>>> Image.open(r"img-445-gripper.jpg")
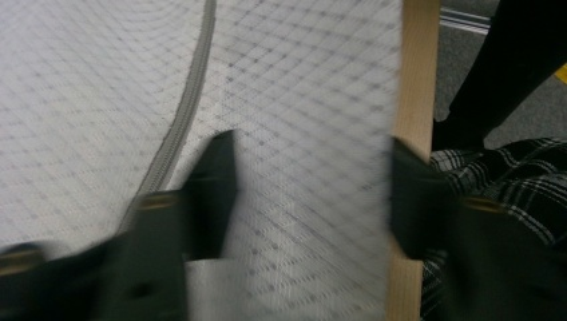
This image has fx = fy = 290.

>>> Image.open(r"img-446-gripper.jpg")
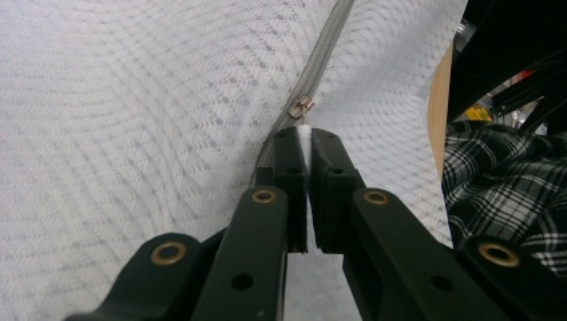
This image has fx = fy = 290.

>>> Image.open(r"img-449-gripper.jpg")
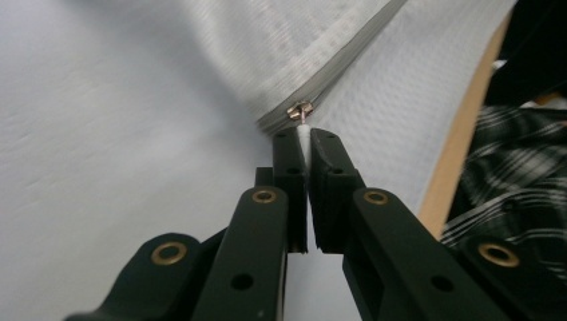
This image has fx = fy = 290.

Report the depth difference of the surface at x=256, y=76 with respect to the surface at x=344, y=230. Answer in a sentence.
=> Relative to the surface at x=344, y=230, the surface at x=256, y=76 is further back by 2.3 inches.
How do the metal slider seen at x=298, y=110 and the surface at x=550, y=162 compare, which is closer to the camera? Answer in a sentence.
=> When the metal slider seen at x=298, y=110 and the surface at x=550, y=162 are compared by distance to the camera, the closer is the metal slider seen at x=298, y=110.
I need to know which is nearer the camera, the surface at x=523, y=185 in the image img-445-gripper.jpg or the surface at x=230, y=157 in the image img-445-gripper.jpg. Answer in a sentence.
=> Comparing the surface at x=523, y=185 in the image img-445-gripper.jpg and the surface at x=230, y=157 in the image img-445-gripper.jpg, the smaller distance from the camera belongs to the surface at x=230, y=157 in the image img-445-gripper.jpg.
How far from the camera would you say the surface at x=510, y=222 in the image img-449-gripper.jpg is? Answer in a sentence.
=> Seen from the camera, the surface at x=510, y=222 in the image img-449-gripper.jpg lies at a depth of 9.5 inches.
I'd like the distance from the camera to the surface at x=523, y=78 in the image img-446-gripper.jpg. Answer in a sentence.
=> The distance from the camera to the surface at x=523, y=78 in the image img-446-gripper.jpg comes out to 52.1 inches.
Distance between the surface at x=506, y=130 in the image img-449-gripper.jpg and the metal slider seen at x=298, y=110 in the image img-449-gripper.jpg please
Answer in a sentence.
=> The metal slider seen at x=298, y=110 in the image img-449-gripper.jpg lies at a distance from the surface at x=506, y=130 in the image img-449-gripper.jpg of about 11.1 inches.
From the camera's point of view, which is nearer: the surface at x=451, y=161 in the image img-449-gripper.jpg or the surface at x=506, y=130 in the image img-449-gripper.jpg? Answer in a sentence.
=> In the comparison between the surface at x=451, y=161 in the image img-449-gripper.jpg and the surface at x=506, y=130 in the image img-449-gripper.jpg, the closer to the camera is the surface at x=451, y=161 in the image img-449-gripper.jpg.
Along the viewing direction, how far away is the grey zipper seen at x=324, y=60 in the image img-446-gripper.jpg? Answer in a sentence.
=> The camera sees the grey zipper seen at x=324, y=60 in the image img-446-gripper.jpg at a depth of 5.7 inches.
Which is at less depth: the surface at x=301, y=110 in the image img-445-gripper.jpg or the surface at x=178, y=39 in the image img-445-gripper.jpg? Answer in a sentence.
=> Of the surface at x=301, y=110 in the image img-445-gripper.jpg and the surface at x=178, y=39 in the image img-445-gripper.jpg, the lower depth value goes to the surface at x=301, y=110 in the image img-445-gripper.jpg.
